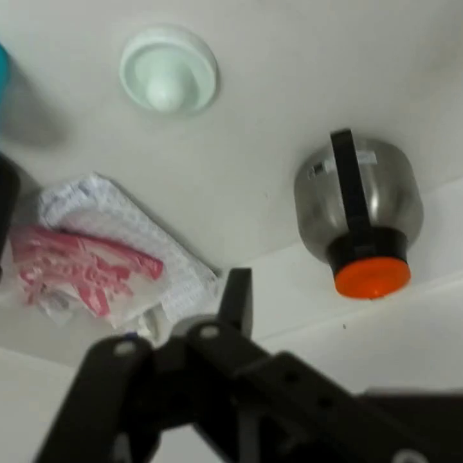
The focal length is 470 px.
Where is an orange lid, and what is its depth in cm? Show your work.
Position in the image: (373, 277)
Endpoints: (335, 278), (409, 278)
Span in the image = 409 - 335 = 74 px
Actual span ≈ 8.9 cm
Distance from the camera = focal length × actual span / span in the image = 470 × 8.9 / 74 = 56.5 cm
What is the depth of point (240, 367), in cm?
9.7
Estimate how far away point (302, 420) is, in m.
0.081
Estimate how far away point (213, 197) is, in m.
0.698
